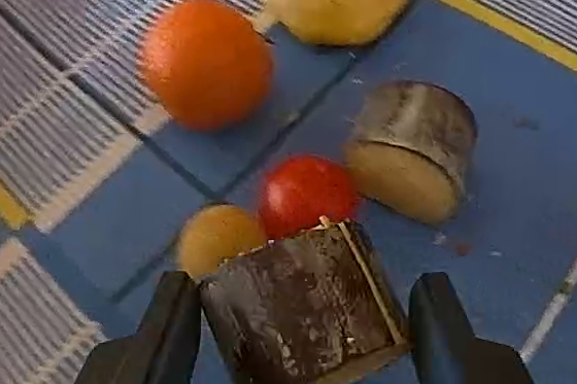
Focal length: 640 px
Prompt: After a horizontal flip of the picture, which one should I tell a viewer is the leftmost, the tangerine near (204, 62) or the tomato near (307, 187)?
Response: The tomato.

Prompt: If this picture were rotated 180 degrees, would the tangerine near (204, 62) end up to the left or right of the tomato near (307, 187)?
Response: Right.

Prompt: Trimming the picture strip by strip from its top, does the tomato near (307, 187) survive longer than the tangerine near (204, 62)?
Response: Yes.

